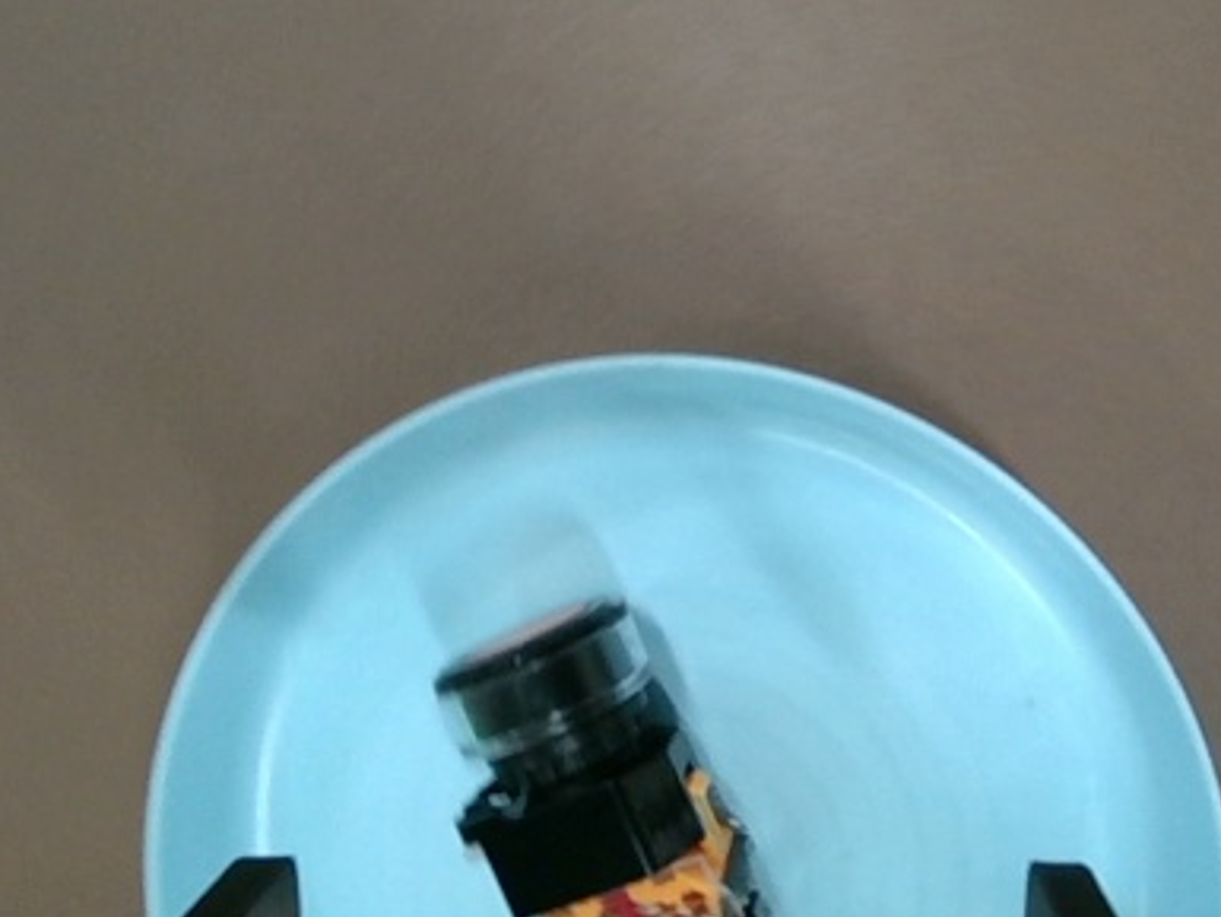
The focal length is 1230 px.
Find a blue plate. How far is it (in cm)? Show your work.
Pixel: (924, 690)
Endpoints: (153, 783), (1213, 783)
Apparent size = 1213 − 153 = 1060 px
Real size ≈ 18.0 cm
Distance from the camera = focal length × real size / apparent size = 1230 × 18.0 / 1060 = 20.9 cm
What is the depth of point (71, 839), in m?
0.240
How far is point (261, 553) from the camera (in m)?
0.211
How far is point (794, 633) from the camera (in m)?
0.213
